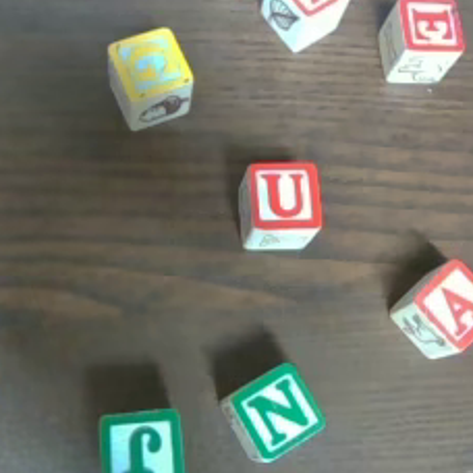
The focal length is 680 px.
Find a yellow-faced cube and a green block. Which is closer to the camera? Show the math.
Yellow-faced cube: pixel (150, 67), depth ~ 29.6 cm
Green block: pixel (140, 434), depth ~ 25.3 cm
Compare the depths: 25.3 < 29.6
Answer: green block
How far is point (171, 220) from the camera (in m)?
0.310
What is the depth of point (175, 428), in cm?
25.5
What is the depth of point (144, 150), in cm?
31.8
